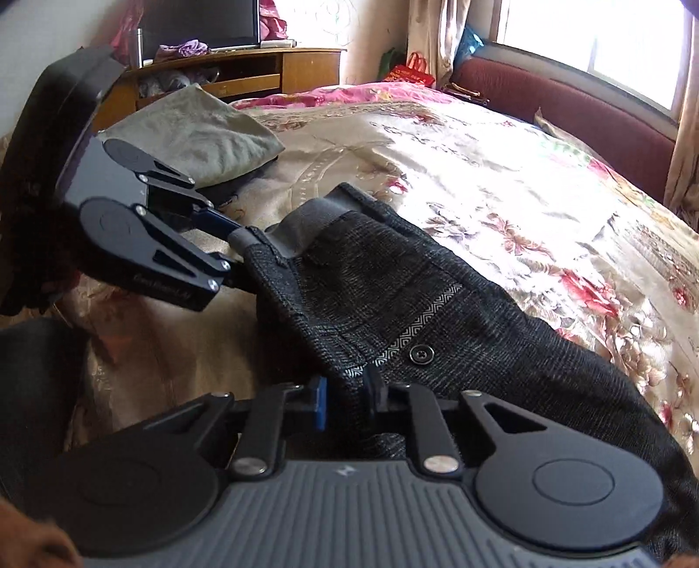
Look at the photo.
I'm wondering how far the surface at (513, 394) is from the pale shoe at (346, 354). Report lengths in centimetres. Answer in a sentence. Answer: I'd need a view that shows the pale shoe, and this one doesn't.
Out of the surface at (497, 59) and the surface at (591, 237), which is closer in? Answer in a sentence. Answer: That's the surface at (591, 237).
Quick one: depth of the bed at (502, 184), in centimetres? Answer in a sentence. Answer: The depth is 46.2 cm.
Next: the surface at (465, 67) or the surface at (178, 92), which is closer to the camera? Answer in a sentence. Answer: The surface at (178, 92) sits closer.
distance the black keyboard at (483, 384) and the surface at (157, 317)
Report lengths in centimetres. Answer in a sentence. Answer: No black keyboard in view, so I can't say.
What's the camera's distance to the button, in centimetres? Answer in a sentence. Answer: The camera is 18.3 cm from the button.
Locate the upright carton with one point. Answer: I can't answer that: there isn't an upright carton in the photo.
